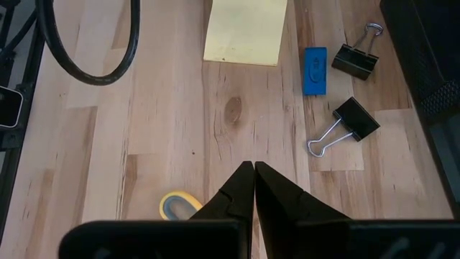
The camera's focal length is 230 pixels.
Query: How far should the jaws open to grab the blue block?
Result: 0.8 in.
